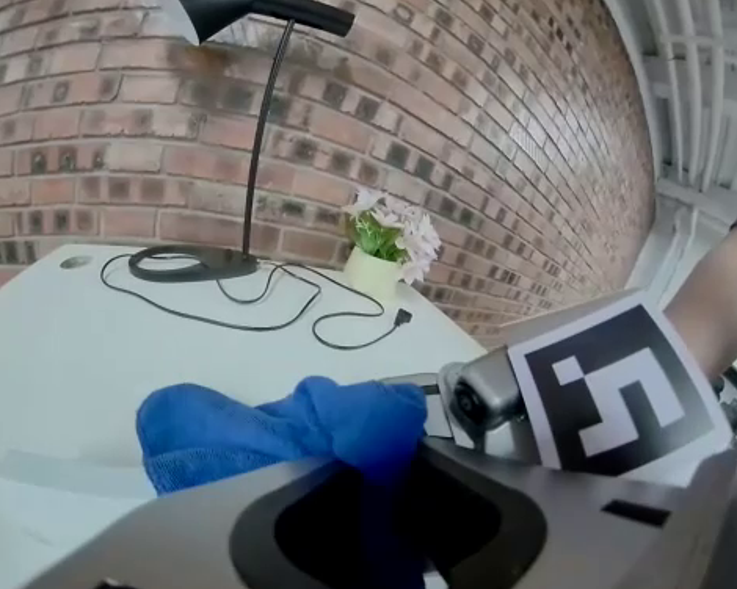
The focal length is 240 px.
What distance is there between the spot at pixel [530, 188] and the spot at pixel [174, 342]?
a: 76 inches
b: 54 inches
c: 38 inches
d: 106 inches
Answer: c: 38 inches
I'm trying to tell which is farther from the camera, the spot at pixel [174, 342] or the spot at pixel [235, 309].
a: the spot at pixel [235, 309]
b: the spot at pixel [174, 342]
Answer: a: the spot at pixel [235, 309]
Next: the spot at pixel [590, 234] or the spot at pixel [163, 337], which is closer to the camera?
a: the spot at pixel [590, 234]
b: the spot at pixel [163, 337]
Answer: b: the spot at pixel [163, 337]
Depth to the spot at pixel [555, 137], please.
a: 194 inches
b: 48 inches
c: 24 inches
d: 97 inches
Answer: c: 24 inches
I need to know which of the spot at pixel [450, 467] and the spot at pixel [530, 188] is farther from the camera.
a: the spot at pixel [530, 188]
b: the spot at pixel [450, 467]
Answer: a: the spot at pixel [530, 188]
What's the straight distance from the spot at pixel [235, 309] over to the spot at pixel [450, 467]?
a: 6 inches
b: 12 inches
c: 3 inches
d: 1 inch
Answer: b: 12 inches
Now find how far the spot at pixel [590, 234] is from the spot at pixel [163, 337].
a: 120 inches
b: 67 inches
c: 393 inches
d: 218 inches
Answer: b: 67 inches
